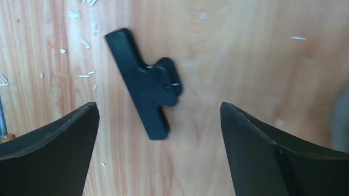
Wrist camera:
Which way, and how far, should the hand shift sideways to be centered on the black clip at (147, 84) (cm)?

left by 0.3 cm

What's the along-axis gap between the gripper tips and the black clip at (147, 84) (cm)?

about 3.7 cm

